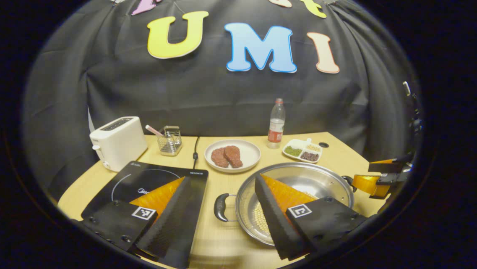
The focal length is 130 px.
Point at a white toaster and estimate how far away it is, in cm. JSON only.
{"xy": [117, 139], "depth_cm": 38.1}
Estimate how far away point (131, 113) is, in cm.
67.9
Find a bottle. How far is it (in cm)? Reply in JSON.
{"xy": [278, 116], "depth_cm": 51.9}
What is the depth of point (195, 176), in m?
0.346
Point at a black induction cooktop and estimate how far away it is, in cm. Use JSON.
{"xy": [142, 177], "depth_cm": 32.0}
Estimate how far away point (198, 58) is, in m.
0.599
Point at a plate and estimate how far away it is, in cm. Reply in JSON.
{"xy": [250, 151], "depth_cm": 53.6}
